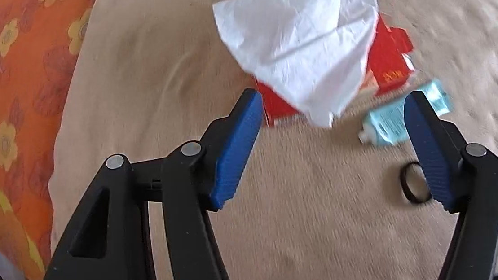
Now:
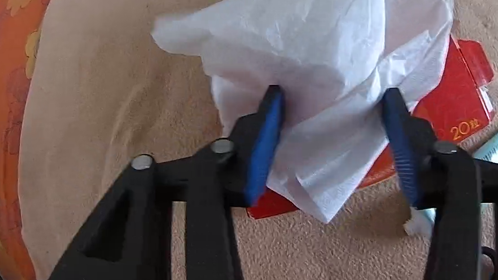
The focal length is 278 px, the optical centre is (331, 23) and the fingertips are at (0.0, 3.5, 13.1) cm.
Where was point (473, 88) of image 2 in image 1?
[397, 53]
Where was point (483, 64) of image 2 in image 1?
[404, 41]
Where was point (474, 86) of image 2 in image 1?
[398, 52]
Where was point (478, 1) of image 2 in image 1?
[408, 9]
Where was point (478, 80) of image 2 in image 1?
[400, 49]
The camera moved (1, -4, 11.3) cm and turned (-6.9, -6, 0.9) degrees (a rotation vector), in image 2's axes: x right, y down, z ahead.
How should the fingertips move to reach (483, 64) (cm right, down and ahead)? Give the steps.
In image 1: (404, 41)
Lens distortion: too large to triangulate
Depth ≈ 14.4 cm
Right of the camera ≈ 8.9 cm
Down from the camera ≈ 2.4 cm
From the fingertips = (right, down, depth) − fingertips = (8.9, 2.4, 14.4) − (0.0, 3.5, 13.1) = (8.9, -1.1, 1.3) cm
Would closing now pinch that exact spot? no
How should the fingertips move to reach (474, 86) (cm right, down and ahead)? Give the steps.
In image 1: (398, 52)
Lens distortion: too large to triangulate
Depth ≈ 13.6 cm
Right of the camera ≈ 8.0 cm
Down from the camera ≈ 3.5 cm
From the fingertips = (right, down, depth) − fingertips = (8.0, 3.5, 13.6) − (0.0, 3.5, 13.1) = (8.0, 0.0, 0.5) cm
Would closing now pinch that exact spot? no
